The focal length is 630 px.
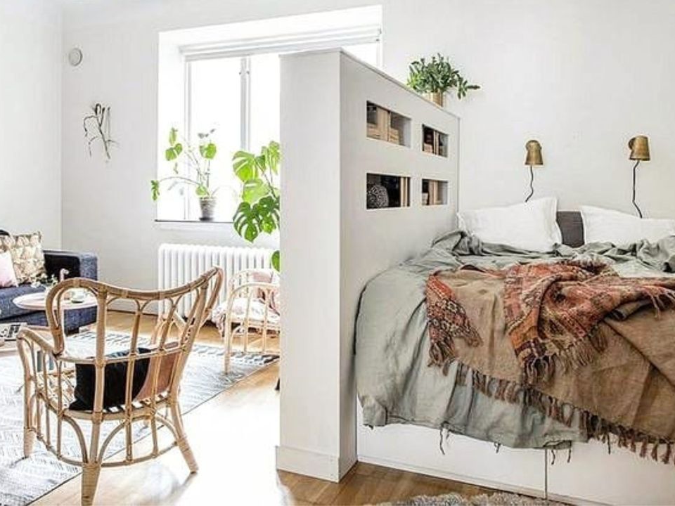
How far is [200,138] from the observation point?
5.67m

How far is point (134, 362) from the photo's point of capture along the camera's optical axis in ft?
7.15

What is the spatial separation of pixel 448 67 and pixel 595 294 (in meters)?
2.76

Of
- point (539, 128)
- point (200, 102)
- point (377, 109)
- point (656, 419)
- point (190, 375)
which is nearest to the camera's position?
point (656, 419)

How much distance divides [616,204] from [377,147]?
2.26 meters

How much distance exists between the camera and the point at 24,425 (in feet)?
7.89

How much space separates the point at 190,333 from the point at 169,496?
1.87ft

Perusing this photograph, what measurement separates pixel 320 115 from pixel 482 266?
1.19m

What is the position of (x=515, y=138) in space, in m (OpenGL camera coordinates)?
(1.22, 0.79, -4.45)

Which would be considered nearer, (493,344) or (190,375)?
(493,344)

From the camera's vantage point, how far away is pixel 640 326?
6.60 feet

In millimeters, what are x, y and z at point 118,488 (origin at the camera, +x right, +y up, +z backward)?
(-779, -839, -2213)

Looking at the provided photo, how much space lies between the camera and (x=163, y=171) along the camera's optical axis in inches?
219

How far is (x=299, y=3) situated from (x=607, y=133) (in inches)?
97.6

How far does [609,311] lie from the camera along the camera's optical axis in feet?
6.69

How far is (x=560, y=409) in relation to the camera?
82.4 inches

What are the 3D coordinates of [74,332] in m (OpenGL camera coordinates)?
(-1.99, -0.60, -4.68)

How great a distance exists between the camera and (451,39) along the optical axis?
15.0 ft

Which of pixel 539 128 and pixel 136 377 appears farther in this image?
pixel 539 128

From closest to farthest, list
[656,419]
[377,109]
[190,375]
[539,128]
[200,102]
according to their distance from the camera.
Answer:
[656,419] < [377,109] < [190,375] < [539,128] < [200,102]

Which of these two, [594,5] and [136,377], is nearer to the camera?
[136,377]

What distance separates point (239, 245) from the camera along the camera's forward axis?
5.28m

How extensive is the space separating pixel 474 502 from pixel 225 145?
414 centimetres
